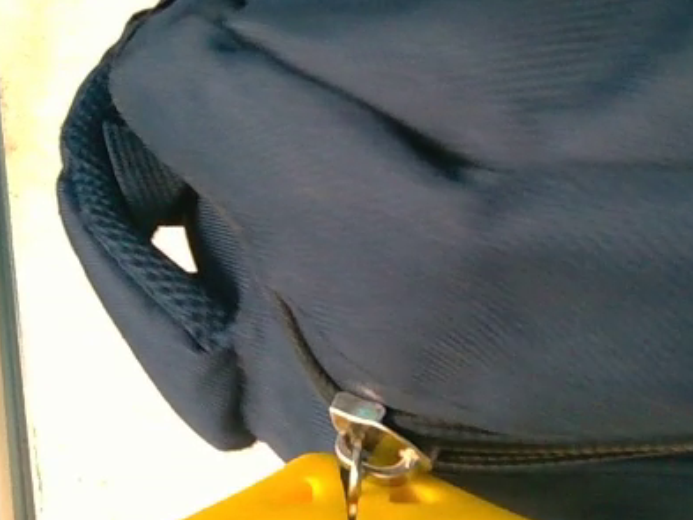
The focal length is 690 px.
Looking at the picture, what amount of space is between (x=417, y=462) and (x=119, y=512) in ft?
0.713

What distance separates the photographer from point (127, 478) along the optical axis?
0.272 metres

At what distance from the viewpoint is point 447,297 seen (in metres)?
0.086

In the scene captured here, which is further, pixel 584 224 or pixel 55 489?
pixel 55 489

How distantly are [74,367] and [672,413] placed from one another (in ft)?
0.913

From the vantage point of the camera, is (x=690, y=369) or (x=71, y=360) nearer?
(x=690, y=369)

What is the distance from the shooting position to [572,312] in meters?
0.081

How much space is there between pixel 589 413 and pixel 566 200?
2.6cm

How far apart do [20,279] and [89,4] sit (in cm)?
19.2

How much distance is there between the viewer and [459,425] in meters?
0.092

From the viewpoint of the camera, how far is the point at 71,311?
323 mm

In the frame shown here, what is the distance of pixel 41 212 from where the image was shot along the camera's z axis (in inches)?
14.30

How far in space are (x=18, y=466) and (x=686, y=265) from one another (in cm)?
29.9

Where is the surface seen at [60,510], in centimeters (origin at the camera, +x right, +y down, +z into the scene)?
(-11.5, 10.1, 27.8)

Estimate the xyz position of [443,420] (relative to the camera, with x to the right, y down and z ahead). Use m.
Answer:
(0.013, 0.021, 0.092)

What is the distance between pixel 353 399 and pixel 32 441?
256 millimetres

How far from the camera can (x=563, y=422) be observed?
3.38 inches

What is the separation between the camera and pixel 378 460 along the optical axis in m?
0.087

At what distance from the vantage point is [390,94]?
3.55 inches

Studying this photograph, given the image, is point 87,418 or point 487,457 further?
point 87,418

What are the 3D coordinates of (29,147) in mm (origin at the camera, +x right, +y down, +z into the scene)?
(-183, -65, 393)
